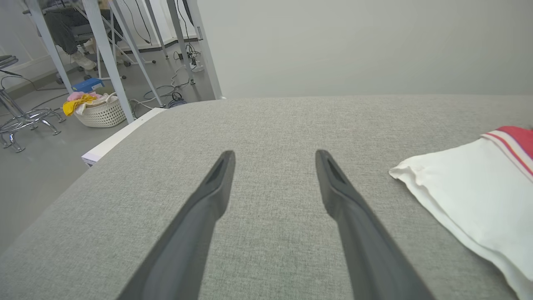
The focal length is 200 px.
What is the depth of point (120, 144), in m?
0.34
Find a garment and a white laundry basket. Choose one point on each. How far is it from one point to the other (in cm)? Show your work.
Garment: at (65, 18), depth ≈ 169.0 cm
White laundry basket: at (102, 115), depth ≈ 108.3 cm
Offset across the image ≈ 130.3 cm
Depth offset = 169.0 − 108.3 = 60.7 cm
Straight-line distance = √(offset across the image² + depth offset²) = √(130.3² + 60.7²) = 143.7 cm
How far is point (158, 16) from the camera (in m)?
2.40
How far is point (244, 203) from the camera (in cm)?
19.0
